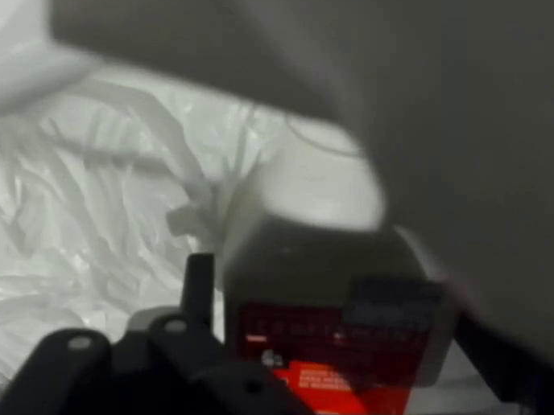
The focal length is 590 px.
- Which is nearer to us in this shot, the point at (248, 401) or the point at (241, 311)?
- the point at (248, 401)
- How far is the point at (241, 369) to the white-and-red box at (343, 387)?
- 2.5in
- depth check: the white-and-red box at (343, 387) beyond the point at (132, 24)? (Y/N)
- Y
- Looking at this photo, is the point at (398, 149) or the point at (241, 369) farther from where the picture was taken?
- the point at (398, 149)
